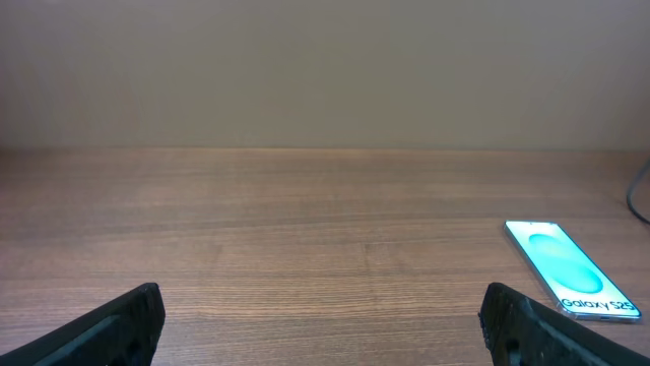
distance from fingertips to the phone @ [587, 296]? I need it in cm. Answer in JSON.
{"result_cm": 35.1}
